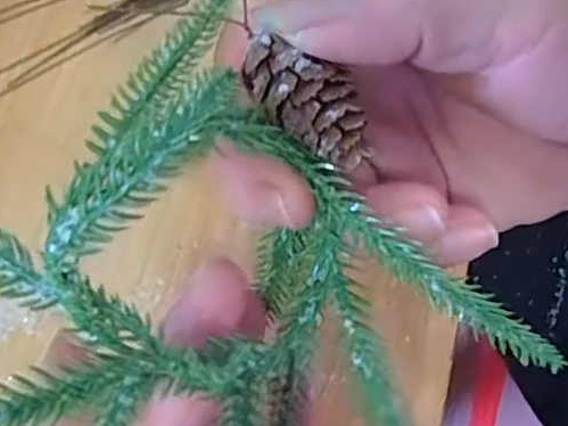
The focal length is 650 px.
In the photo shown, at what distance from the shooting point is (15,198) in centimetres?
28.3

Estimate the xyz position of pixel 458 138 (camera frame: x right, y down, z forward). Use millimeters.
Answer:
(51, -22, 183)

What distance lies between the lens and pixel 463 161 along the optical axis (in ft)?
0.605

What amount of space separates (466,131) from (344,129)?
6.2 cm

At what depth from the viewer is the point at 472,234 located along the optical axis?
15.4 centimetres

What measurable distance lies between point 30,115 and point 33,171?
0.093 feet

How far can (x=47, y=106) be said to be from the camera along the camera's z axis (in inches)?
11.78

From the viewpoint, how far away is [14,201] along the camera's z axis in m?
0.283

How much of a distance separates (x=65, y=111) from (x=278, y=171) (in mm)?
183

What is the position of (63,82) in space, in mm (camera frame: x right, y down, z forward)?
(-99, -59, 303)

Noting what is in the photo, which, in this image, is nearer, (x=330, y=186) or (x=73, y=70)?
(x=330, y=186)

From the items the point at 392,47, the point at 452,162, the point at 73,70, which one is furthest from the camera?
the point at 73,70

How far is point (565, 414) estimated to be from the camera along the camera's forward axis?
0.428m

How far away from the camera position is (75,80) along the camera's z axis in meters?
0.302

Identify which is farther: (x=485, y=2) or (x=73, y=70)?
(x=73, y=70)

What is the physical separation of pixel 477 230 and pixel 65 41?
9.00 inches

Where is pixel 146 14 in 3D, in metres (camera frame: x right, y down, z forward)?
(-0.063, -0.093, 0.306)

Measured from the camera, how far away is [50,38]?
0.309m

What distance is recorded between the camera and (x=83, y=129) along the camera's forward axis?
29.2 centimetres

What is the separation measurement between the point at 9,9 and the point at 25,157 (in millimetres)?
78

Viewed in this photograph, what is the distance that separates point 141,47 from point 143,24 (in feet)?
0.038

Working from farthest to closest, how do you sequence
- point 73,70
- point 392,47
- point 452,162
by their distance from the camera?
point 73,70 > point 452,162 > point 392,47

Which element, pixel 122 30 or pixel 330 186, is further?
pixel 122 30
